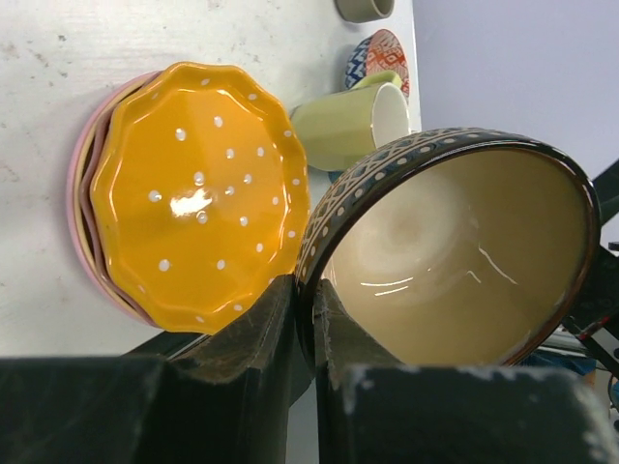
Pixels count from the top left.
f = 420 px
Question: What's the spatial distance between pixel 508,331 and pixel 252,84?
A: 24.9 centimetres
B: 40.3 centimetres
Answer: A: 24.9 centimetres

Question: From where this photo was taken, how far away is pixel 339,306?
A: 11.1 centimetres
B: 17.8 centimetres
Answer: A: 11.1 centimetres

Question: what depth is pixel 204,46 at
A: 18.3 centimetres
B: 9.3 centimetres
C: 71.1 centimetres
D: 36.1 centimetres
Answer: D: 36.1 centimetres

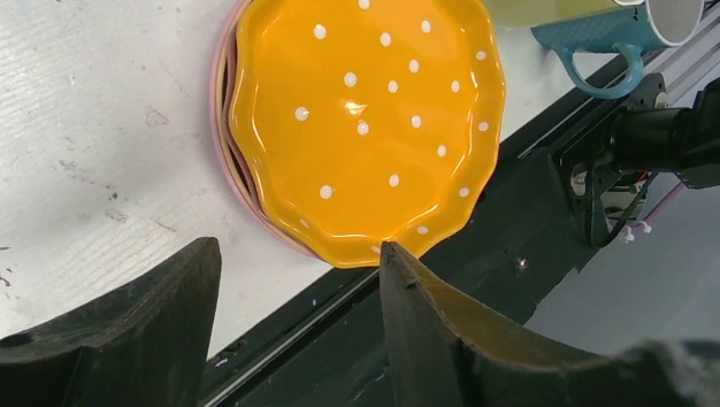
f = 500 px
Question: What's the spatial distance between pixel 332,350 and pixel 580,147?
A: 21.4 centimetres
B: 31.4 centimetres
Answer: B: 31.4 centimetres

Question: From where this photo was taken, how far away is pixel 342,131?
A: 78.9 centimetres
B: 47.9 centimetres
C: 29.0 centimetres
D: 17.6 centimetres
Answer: C: 29.0 centimetres

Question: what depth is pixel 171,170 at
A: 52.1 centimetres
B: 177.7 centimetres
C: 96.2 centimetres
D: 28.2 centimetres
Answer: D: 28.2 centimetres

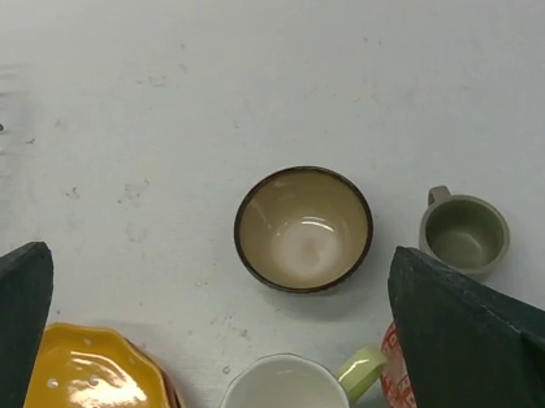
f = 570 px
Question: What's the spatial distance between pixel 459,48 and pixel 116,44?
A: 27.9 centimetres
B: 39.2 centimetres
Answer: B: 39.2 centimetres

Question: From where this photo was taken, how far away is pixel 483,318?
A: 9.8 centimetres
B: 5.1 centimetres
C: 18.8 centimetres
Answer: A: 9.8 centimetres

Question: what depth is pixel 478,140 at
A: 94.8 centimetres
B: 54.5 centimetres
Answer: B: 54.5 centimetres

